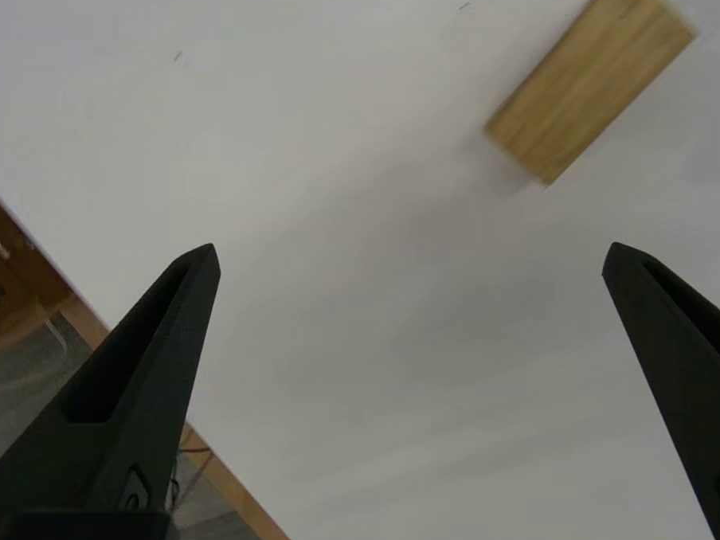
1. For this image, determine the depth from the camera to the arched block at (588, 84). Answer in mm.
about 157 millimeters
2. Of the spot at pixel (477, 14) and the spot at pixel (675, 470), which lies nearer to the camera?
the spot at pixel (477, 14)
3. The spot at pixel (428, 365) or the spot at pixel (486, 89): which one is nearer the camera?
the spot at pixel (486, 89)
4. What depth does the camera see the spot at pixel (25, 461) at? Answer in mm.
about 69 millimeters
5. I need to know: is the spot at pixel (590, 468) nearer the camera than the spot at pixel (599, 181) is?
no
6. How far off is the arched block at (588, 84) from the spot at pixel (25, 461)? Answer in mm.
about 167 millimeters
